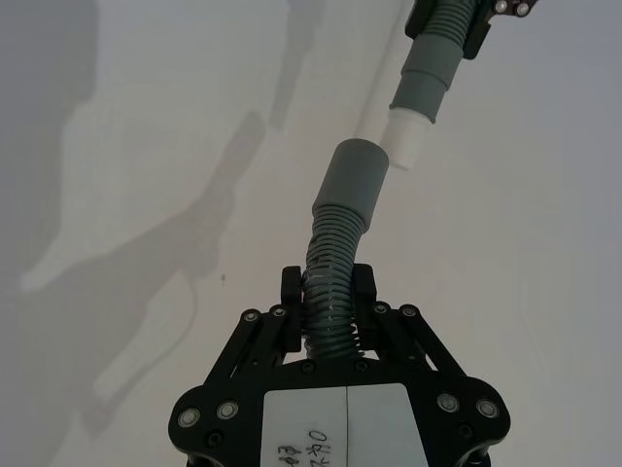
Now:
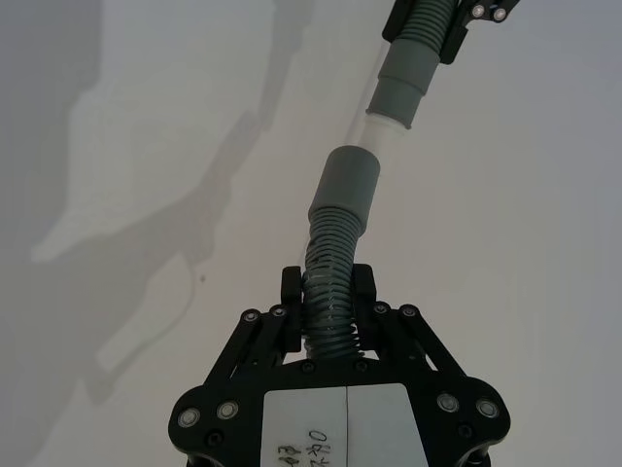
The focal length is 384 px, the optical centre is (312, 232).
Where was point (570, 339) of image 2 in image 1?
[588, 333]
